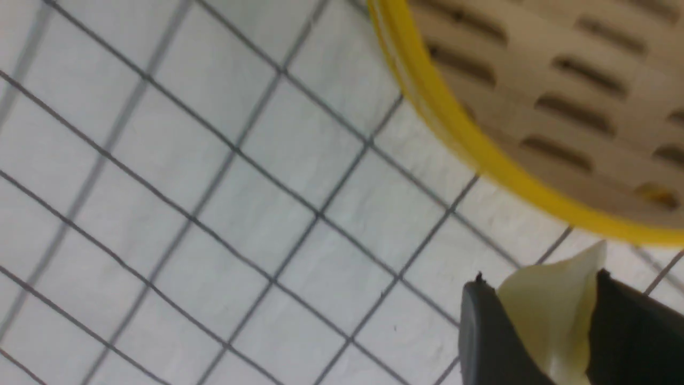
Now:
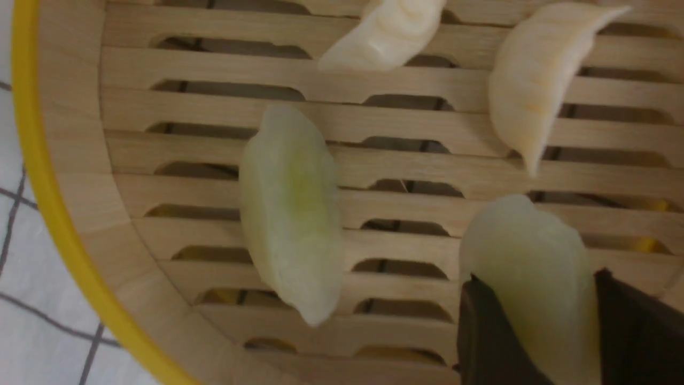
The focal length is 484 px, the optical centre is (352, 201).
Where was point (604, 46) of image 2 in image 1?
out of view
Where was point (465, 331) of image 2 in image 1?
on the gripper
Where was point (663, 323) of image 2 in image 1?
on the gripper
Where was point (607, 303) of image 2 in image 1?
on the gripper
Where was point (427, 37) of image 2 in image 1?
out of view
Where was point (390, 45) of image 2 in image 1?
out of view
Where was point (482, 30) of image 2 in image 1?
out of view
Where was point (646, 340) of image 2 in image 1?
on the gripper
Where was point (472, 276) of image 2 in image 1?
on the gripper
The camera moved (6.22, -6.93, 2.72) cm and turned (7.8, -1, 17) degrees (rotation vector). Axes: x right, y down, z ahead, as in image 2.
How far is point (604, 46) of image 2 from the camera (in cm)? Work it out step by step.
Match in image 1: out of view, so can't triangulate
Depth: about 15.8 cm
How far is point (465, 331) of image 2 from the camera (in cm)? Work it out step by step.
Match in image 1: it moves with the camera, so can't triangulate
Depth: about 9.3 cm
